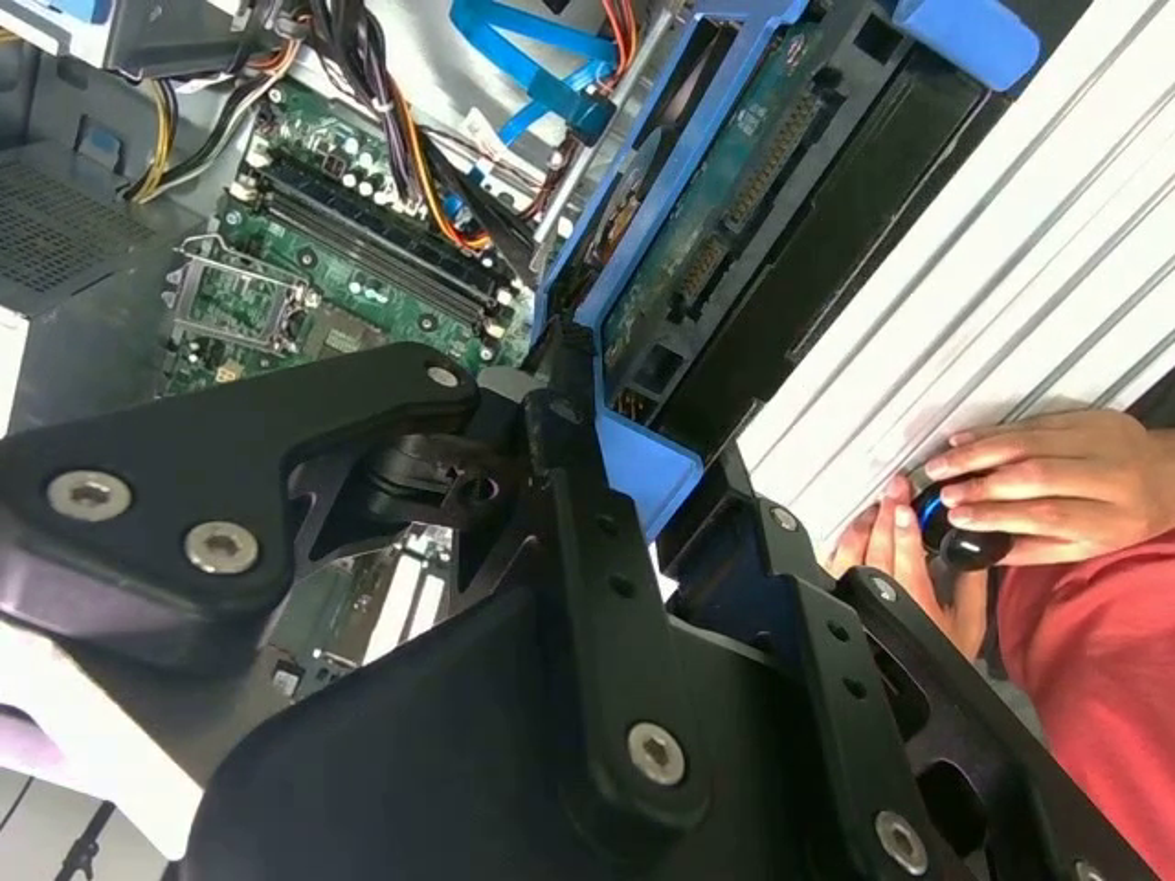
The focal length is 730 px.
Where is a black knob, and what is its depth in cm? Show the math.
Position in the image: (968, 551)
Edges: (914, 500), (994, 564)
Size in pixels = sqrt((994 - 914)^2 + (564 - 500)^2) = 102 px
True size ≈ 6.2 cm
Distance from the camera = focal length * true size / size in pixels = 730 * 6.2 / 102 = 44.4 cm
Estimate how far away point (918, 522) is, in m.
0.478
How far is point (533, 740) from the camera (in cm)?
7.0
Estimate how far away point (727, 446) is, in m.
0.133
